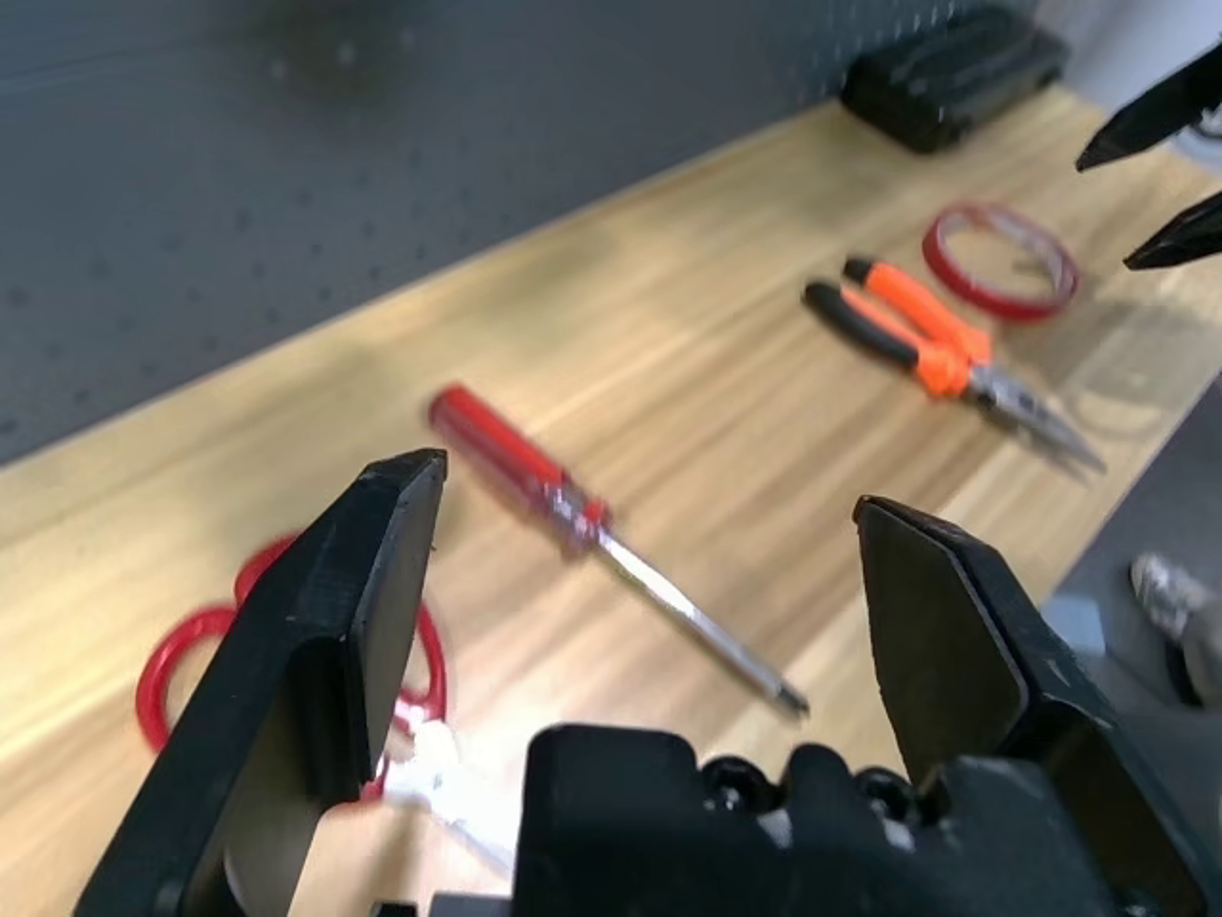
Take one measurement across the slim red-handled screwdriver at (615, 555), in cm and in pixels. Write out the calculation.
Actual span ~ 16.4 cm
Endpoints: (441, 394), (774, 702)
Span in the image = sqrt((774 - 441)**2 + (702 - 394)**2) = 454 px
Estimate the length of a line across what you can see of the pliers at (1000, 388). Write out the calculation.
Actual span ~ 13.7 cm
Endpoints: (850, 287), (1095, 452)
Span in the image = sqrt((1095 - 850)**2 + (452 - 287)**2) = 295 px
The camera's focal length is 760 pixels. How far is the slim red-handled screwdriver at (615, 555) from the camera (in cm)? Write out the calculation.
Distance from the camera = focal length * actual span / span in the image = 760 * 16.4 / 454 = 27.5 cm
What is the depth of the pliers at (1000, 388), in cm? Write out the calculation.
Distance from the camera = focal length * actual span / span in the image = 760 * 13.7 / 295 = 35.3 cm
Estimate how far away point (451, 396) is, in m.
0.289
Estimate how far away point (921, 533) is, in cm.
10.0
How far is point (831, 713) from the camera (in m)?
0.253
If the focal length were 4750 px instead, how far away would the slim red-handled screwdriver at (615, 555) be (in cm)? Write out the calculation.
Distance from the camera = focal length * actual span / span in the image = 4750 * 16.4 / 454 = 171.6 cm
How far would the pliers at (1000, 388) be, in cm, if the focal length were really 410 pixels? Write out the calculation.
Distance from the camera = focal length * actual span / span in the image = 410 * 13.7 / 295 = 19.0 cm
